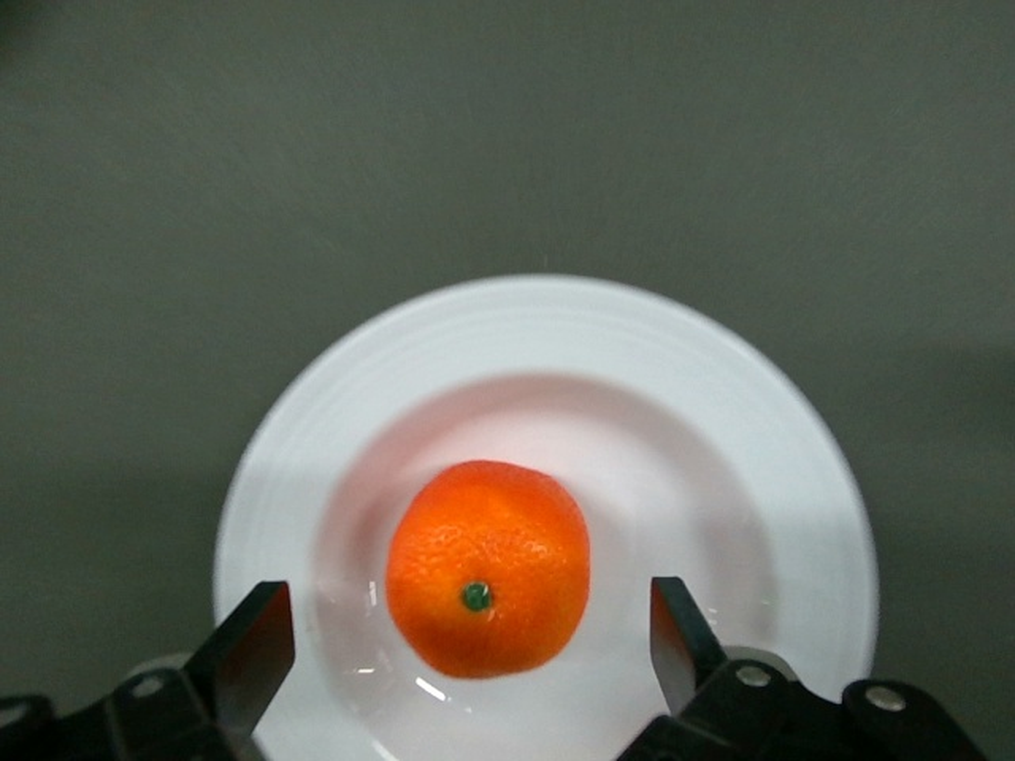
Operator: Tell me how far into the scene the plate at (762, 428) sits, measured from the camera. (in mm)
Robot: 199 mm
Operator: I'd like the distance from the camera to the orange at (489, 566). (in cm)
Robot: 17.2 cm
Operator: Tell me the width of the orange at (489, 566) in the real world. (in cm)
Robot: 6.2 cm
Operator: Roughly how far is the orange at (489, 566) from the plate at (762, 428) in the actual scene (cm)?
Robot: 9.9 cm
